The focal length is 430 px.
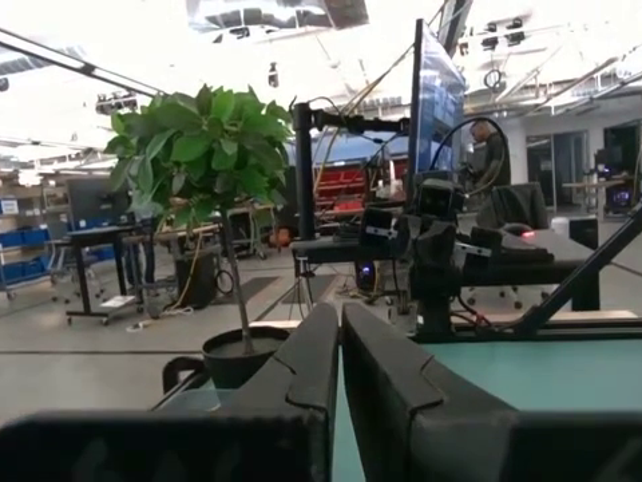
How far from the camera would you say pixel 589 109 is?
15.131ft

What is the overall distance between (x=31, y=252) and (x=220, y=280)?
2.68 meters

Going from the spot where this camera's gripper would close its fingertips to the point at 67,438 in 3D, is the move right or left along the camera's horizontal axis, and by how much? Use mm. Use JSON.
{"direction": "left", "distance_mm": 25}

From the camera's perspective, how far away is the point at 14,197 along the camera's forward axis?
16.527 ft

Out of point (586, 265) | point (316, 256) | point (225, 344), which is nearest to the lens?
point (225, 344)

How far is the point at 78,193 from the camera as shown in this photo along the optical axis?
389.5cm

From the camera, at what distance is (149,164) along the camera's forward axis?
444mm

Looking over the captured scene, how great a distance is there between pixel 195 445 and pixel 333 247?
113.9 centimetres

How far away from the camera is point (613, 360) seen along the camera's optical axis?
1.947 ft

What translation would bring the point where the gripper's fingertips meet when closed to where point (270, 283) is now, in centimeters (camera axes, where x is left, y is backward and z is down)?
(52.1, -428.3, 40.8)

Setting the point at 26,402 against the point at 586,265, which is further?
the point at 26,402

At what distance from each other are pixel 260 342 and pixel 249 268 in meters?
4.54

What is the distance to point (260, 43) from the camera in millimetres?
4338

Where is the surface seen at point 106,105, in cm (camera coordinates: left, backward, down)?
(258.1, -506.2, -163.0)

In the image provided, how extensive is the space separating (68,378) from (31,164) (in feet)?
11.21

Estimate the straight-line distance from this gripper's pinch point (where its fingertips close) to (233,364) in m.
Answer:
0.43

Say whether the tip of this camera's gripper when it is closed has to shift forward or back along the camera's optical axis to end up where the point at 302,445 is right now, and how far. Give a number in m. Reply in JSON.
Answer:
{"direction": "back", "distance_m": 0.075}

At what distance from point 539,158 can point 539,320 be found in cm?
471.5

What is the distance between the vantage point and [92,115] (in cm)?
521.7

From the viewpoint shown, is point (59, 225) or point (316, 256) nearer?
point (316, 256)

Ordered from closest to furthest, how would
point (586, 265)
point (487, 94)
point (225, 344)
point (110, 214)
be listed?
point (225, 344) → point (586, 265) → point (110, 214) → point (487, 94)

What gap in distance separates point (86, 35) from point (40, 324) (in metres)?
2.88

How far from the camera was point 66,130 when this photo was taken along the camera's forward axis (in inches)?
200.50

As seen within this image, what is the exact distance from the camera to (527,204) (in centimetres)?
254.9

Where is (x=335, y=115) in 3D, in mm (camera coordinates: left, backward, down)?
(-37, -1207, -346)

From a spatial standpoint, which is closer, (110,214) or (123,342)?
(123,342)

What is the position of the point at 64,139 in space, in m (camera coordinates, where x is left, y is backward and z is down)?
(3.104, -5.070, -1.223)
